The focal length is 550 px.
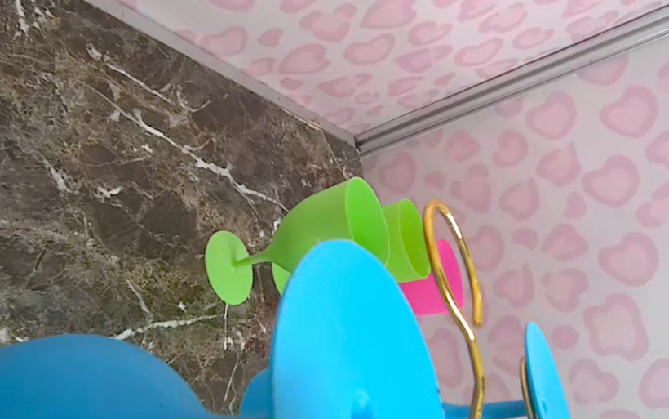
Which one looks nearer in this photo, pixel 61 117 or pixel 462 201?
pixel 61 117

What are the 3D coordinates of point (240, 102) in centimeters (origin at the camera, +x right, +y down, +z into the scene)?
(-12.1, -12.3, 67.2)

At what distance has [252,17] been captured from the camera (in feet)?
2.093

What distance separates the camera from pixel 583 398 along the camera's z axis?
32.88 inches

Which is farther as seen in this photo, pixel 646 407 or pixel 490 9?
pixel 646 407

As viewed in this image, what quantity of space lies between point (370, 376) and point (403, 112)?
870 millimetres

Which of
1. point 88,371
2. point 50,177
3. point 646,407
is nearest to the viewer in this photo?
point 88,371

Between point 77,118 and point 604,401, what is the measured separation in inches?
30.91

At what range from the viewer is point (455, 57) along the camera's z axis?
83.3 cm

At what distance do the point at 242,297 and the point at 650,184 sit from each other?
61.8 centimetres

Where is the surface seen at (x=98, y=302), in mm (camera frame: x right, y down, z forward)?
(-189, 69, 420)

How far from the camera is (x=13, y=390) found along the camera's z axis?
0.491ft

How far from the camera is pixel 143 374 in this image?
161mm

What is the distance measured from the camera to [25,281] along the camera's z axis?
1.220ft

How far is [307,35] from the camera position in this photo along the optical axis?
0.695 meters

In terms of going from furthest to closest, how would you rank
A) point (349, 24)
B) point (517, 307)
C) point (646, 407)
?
point (517, 307) > point (646, 407) > point (349, 24)

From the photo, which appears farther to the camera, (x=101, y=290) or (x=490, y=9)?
(x=490, y=9)

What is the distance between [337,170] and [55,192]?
512mm

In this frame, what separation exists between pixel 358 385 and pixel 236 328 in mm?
453

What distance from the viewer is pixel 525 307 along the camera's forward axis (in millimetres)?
887

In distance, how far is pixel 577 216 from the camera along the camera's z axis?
0.869 m

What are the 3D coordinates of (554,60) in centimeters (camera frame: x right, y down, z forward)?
(33.3, -21.5, 88.0)
